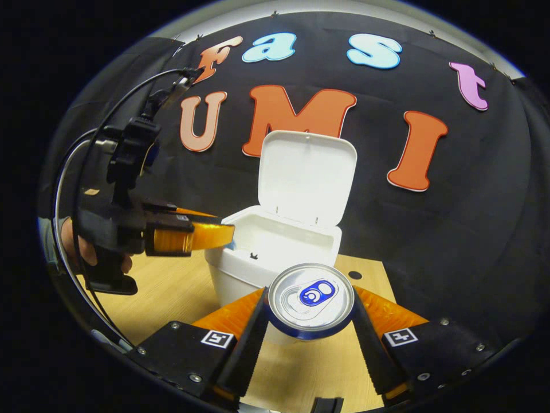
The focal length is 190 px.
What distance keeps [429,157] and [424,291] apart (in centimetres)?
58.2

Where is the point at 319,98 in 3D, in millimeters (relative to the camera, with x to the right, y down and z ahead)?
(102, -319, 388)

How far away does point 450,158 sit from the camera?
29.9cm

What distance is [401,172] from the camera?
38.9 centimetres

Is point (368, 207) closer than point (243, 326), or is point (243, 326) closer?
point (243, 326)

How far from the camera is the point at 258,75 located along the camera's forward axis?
41.9 centimetres

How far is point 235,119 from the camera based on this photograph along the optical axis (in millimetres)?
502

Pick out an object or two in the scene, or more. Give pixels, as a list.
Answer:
- pop can (311, 298)

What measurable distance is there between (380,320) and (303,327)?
0.167 ft

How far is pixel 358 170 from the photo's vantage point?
0.435m

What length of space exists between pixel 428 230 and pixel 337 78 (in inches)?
22.40

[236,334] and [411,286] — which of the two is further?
[411,286]

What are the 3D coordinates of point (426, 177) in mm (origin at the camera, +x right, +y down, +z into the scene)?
(398, -94, 361)

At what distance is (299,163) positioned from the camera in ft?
0.950

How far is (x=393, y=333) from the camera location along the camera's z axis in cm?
5.4

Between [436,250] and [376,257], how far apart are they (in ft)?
0.718

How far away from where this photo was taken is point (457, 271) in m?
0.379

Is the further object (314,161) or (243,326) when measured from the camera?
(314,161)
